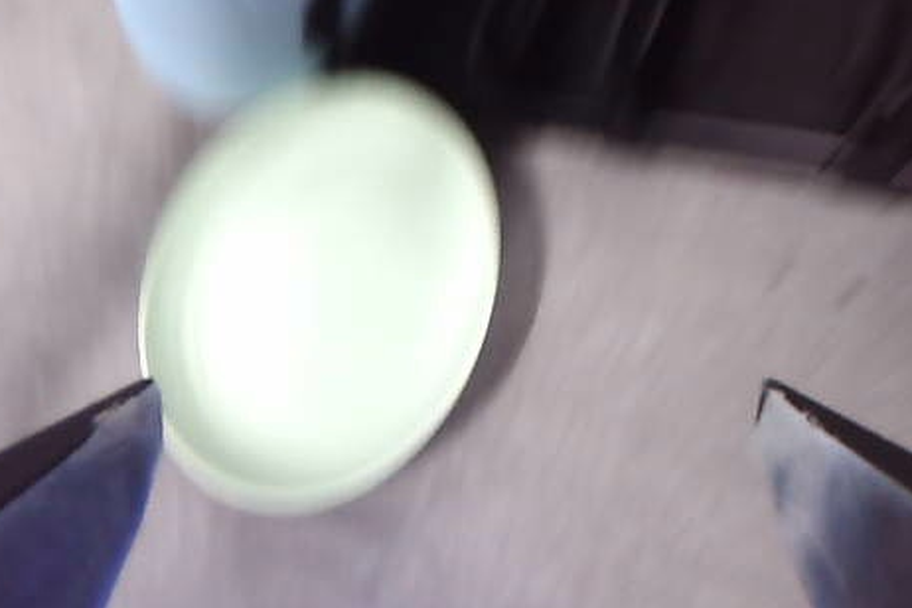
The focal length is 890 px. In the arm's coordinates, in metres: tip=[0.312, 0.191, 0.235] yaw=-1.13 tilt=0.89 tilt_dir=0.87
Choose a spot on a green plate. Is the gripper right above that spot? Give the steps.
Green plate: pixel (320, 277)
Going straight down, the gripper lands at: (739, 533)
Gap right in the picture ≈ -0.190 m
Gap up in the picture ≈ 0.125 m
Picture right, in the arm's axes = (cos(yaw), sin(yaw)) = (cos(-1.13), sin(-1.13)) = (0.427, -0.904)
Picture up, in the arm's axes = (-sin(yaw), cos(yaw)) = (0.904, 0.427)
Move = gap right × picture right + gap up × picture up = -0.190 × (0.427, -0.904) + 0.125 × (0.904, 0.427) = (0.032, 0.225) m
New position = tip + move = (0.312, 0.191) + (0.032, 0.225) = (0.344, 0.416) m
Distance to move = √(0.032² + 0.225²) = 0.227 m
Lined up (within 0.02 m)? 0.227 ≥ 0.02, so no
